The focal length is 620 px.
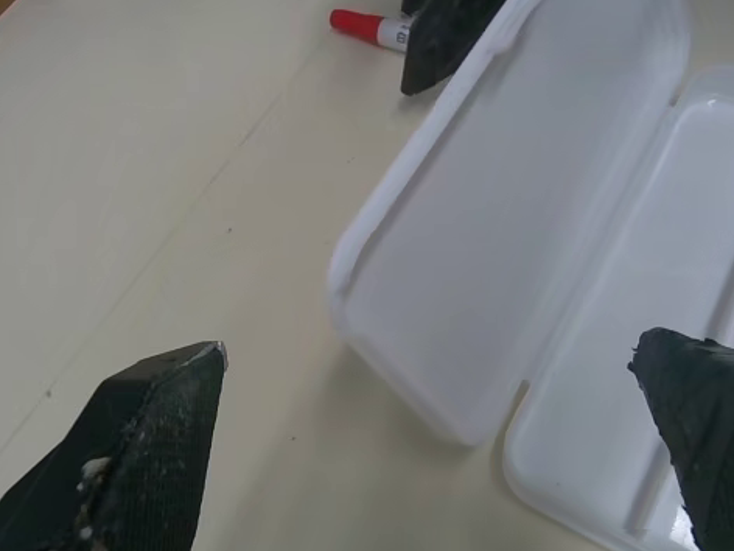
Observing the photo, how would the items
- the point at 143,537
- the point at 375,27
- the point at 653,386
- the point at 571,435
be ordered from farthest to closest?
the point at 375,27 → the point at 571,435 → the point at 653,386 → the point at 143,537

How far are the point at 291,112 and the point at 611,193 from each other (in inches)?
6.45

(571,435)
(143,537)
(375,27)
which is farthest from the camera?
(375,27)

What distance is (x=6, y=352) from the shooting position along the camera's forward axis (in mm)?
279

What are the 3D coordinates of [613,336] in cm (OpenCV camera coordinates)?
(8.8, 2.2, 21.7)

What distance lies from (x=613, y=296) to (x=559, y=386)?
40 millimetres

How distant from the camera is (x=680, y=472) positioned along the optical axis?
0.09 metres

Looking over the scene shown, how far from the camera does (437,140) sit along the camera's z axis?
0.541 feet

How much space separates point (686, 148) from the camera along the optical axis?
246 mm

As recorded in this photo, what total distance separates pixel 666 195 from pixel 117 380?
0.22 meters

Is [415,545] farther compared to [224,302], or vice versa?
[224,302]

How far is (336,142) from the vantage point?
30.1 cm

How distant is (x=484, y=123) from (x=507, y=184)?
0.02 meters

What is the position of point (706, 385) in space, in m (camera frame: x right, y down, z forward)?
(0.045, 0.015, 0.080)

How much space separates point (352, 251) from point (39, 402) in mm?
186

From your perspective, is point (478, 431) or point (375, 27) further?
point (375, 27)

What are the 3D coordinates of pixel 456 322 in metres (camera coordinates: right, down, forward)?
(0.027, 0.015, 0.187)

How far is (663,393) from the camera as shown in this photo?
0.09 meters

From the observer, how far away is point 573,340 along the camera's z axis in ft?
0.72

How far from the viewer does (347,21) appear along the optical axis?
1.096 ft

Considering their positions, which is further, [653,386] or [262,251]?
[262,251]

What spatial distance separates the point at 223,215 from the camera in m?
0.29

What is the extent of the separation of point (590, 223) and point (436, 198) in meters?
0.09
